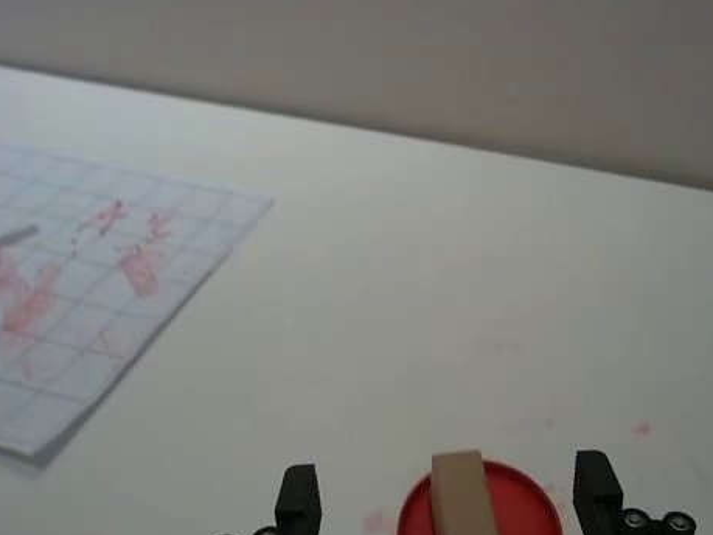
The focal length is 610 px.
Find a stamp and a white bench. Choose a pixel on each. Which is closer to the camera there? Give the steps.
Stamp: at (463, 531), depth ~ 20.5 cm
White bench: at (401, 257), depth ~ 36.1 cm
Depths: 20.5 < 36.1
Answer: stamp
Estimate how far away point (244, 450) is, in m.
0.27
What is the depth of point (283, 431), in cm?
27.7
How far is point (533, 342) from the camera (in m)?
0.32
